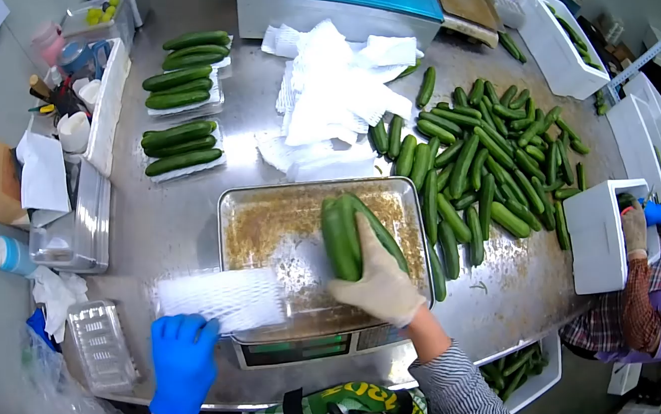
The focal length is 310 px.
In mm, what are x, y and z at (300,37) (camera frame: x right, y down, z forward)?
(-64, -379, 616)

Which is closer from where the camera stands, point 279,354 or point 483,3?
point 279,354

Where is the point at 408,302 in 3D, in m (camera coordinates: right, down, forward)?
(0.097, 0.119, 0.363)

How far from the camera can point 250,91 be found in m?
0.660

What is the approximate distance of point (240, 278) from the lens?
38.6 cm

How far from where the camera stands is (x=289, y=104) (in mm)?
634

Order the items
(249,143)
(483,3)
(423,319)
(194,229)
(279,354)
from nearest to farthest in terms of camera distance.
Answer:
(423,319)
(279,354)
(194,229)
(249,143)
(483,3)

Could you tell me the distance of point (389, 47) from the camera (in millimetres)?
663

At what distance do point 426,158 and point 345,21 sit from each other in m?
0.371

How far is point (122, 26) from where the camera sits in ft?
1.733

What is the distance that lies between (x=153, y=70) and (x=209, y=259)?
55.1 centimetres

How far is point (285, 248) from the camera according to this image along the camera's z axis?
0.470 metres

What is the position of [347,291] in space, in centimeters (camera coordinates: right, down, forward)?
(2.0, 10.0, 35.8)

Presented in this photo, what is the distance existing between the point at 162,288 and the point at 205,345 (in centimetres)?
10.6

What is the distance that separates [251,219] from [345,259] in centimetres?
17.6

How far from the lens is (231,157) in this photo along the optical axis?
1.988 ft

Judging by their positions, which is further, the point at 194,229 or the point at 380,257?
the point at 194,229

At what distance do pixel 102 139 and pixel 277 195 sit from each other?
1.317ft

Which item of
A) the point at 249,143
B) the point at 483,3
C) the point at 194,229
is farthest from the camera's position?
the point at 483,3

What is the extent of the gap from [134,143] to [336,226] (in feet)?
1.689

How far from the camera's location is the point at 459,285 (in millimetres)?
625

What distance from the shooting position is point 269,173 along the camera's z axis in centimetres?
60.5

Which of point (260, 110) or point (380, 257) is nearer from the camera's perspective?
point (380, 257)
